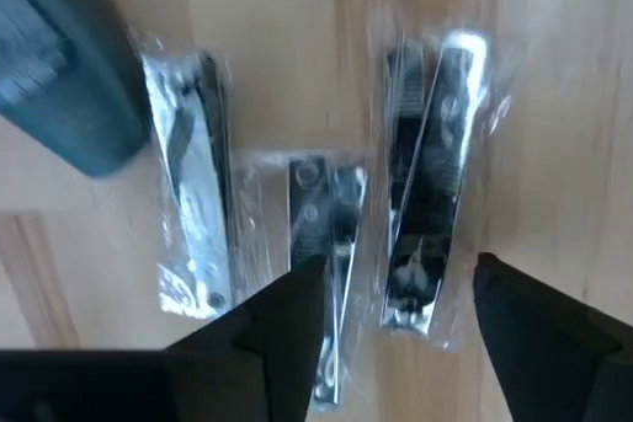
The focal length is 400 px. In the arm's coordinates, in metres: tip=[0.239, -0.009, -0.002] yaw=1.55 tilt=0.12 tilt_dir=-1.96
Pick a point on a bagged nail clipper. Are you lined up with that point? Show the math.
Bagged nail clipper: at (443, 65)
Where the gripper would land: (401, 262)
Error right in the picture ≈ 0.009 m
Error up in the picture ≈ 0.052 m
Picture right, in the arm's axes = (cos(yaw), sin(yaw)) = (cos(1.55), sin(1.55)) = (0.021, 1.000)
Picture up, in the arm's axes = (-sin(yaw), cos(yaw)) = (-1.000, 0.021)
Move = error right × picture right + error up × picture up = 0.009 × (0.021, 1.000) + 0.052 × (-1.000, 0.021) = (-0.052, 0.010) m
New position = tip + move = (0.239, -0.009) + (-0.052, 0.010) = (0.187, 0.001) m
Distance to move = √((-0.052)² + 0.010²) = 0.053 m
Lined up (within 0.02 m)? 0.053 ≥ 0.02, so no
